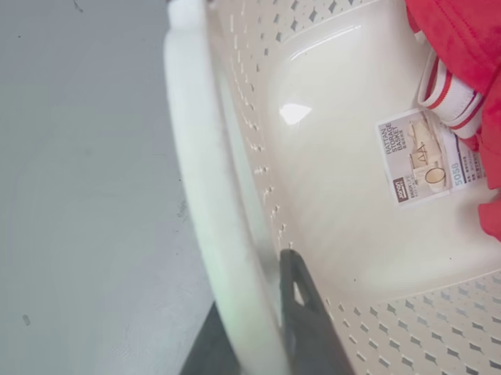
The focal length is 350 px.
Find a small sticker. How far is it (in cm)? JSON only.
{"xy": [435, 166], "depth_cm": 27.6}
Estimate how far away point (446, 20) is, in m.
0.207
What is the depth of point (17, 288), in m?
0.313
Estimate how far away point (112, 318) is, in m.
0.313
